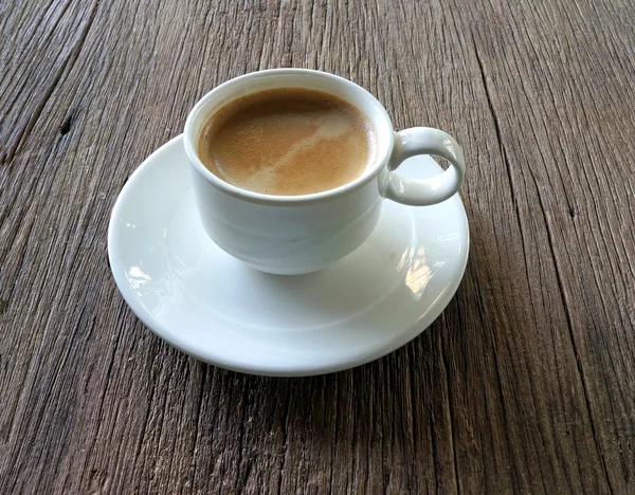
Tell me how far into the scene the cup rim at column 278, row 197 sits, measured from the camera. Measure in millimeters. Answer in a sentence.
Measured from the camera, the cup rim at column 278, row 197 is 312 mm away.

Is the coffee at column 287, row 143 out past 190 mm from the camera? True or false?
True

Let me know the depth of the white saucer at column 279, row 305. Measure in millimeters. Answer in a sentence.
The estimated depth of the white saucer at column 279, row 305 from the camera is 342 mm.

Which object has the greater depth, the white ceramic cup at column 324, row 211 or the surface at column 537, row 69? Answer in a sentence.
Ranking the white ceramic cup at column 324, row 211 and the surface at column 537, row 69 by depth, the farther comes out as the surface at column 537, row 69.

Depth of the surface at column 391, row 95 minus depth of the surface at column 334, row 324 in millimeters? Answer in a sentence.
The camera's distance to the surface at column 391, row 95 is greater than its distance to the surface at column 334, row 324 by 125 mm.

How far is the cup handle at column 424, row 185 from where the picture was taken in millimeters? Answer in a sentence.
The estimated depth of the cup handle at column 424, row 185 from the camera is 352 mm.

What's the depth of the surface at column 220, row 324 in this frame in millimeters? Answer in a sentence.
From where the picture was taken, the surface at column 220, row 324 is about 332 mm away.

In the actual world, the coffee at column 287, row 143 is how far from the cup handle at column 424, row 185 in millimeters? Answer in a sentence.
In the real scene, the coffee at column 287, row 143 and the cup handle at column 424, row 185 are separated by 59 mm, point to point.

